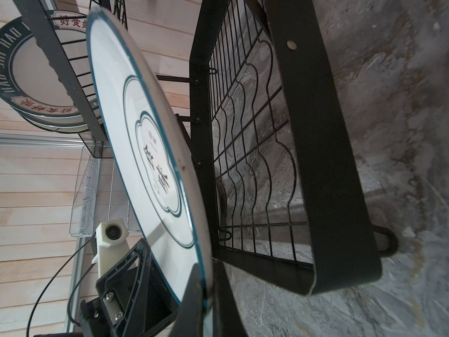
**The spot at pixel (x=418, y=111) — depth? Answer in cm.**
Approximately 12 cm.

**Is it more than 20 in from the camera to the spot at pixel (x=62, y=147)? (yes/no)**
Yes.

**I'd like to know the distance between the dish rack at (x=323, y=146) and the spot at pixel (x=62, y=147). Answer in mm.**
Approximately 1047 mm.

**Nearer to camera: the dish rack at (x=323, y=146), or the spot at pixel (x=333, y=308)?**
The dish rack at (x=323, y=146).

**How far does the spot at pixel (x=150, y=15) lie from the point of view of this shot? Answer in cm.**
Approximately 43 cm.

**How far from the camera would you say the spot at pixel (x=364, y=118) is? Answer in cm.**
Approximately 15 cm.

